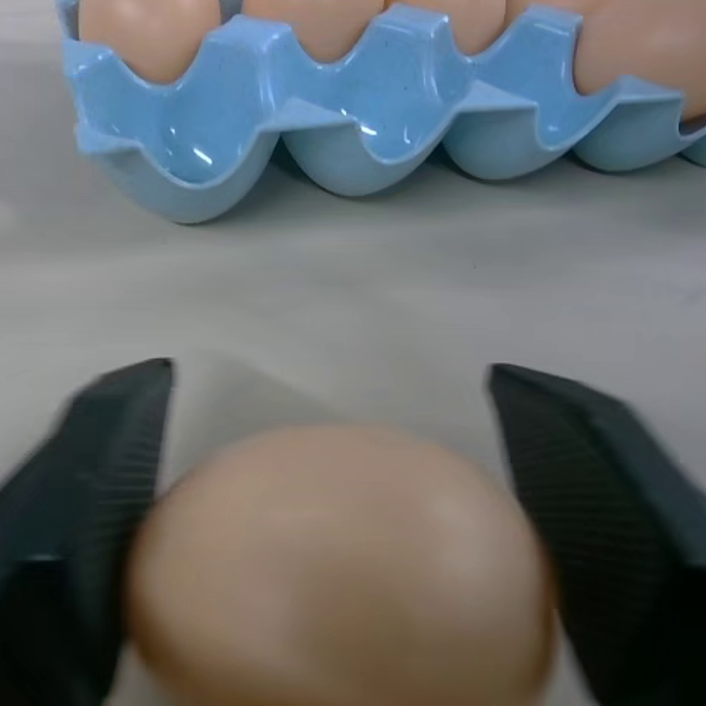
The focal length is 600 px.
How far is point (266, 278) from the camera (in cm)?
14.5
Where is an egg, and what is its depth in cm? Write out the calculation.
Location: (330, 565)
Opposite edges: (128, 565), (547, 565)
Apparent size = 547 - 128 = 419 px
True size ≈ 4.9 cm
Depth = focal length · true size / apparent size = 600 · 4.9 / 419 = 7.0 cm
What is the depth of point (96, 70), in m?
0.150
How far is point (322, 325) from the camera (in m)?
0.134
